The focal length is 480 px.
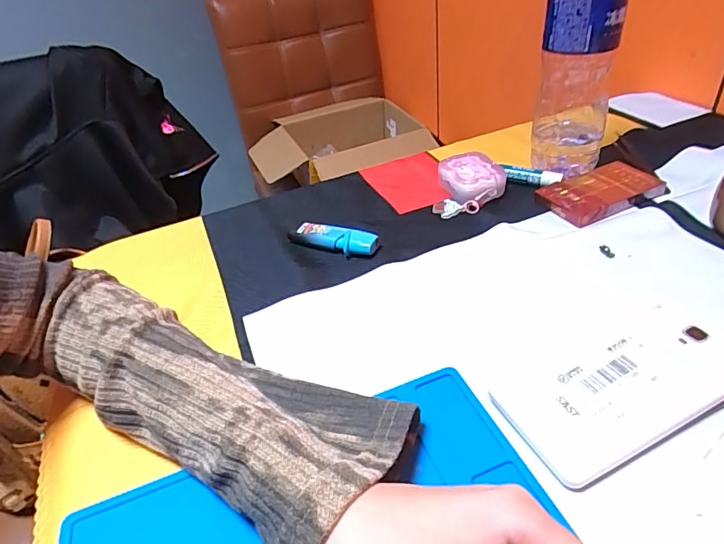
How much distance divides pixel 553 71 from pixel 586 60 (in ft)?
0.090

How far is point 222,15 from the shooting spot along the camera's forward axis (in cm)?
124.7

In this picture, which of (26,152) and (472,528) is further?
(26,152)

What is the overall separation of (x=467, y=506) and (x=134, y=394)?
0.185 m

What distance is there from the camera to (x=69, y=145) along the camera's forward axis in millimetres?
750

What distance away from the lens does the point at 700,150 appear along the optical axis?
47.8 cm

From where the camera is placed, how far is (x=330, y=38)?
4.084ft

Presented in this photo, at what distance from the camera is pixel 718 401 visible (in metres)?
0.257

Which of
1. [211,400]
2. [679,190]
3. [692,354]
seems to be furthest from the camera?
[679,190]

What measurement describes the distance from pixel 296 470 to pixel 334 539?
31mm

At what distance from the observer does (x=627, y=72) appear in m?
0.592

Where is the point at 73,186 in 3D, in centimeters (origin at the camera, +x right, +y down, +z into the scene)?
(-45.1, -13.4, 76.0)

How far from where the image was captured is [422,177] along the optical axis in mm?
509

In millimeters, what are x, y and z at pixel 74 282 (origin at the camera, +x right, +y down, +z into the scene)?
(-180, 6, 305)

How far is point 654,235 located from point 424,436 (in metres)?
0.263

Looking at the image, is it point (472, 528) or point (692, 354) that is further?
point (692, 354)

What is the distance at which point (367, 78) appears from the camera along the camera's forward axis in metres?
1.303

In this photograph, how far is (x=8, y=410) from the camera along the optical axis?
1.657ft

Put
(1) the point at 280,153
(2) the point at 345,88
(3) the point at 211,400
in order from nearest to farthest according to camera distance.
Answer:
(3) the point at 211,400, (1) the point at 280,153, (2) the point at 345,88

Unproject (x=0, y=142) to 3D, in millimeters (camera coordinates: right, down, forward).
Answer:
(-527, -189, 709)

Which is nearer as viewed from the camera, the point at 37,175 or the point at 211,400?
the point at 211,400

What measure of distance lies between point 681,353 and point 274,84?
121.5 cm

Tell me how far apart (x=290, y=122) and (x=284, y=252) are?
0.885 meters
